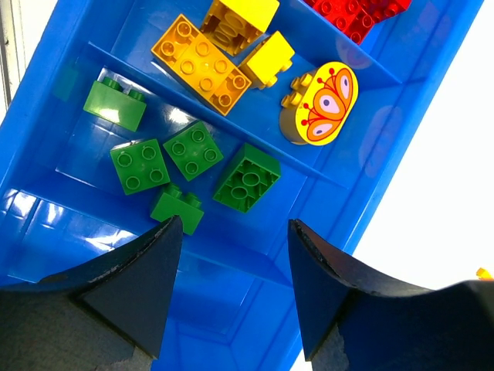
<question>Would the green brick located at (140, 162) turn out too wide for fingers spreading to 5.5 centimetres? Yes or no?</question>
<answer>no</answer>
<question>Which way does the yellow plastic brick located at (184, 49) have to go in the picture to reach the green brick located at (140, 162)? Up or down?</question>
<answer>down</answer>
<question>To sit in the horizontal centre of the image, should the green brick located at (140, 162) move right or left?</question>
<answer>right</answer>
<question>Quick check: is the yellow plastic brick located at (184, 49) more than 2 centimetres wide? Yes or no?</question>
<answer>yes</answer>
